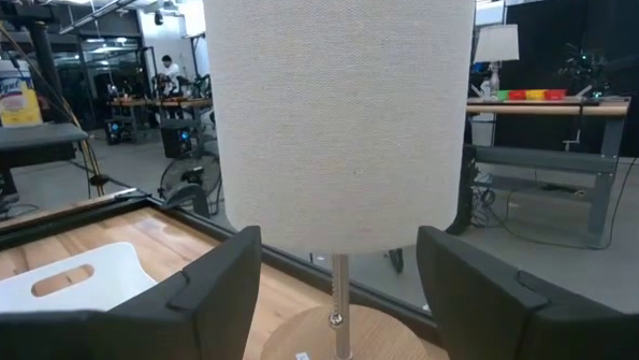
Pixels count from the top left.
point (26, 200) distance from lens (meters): 3.0
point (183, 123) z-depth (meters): 4.0
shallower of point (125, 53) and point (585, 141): point (585, 141)
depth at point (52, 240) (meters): 0.6
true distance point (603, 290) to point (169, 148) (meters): 4.0
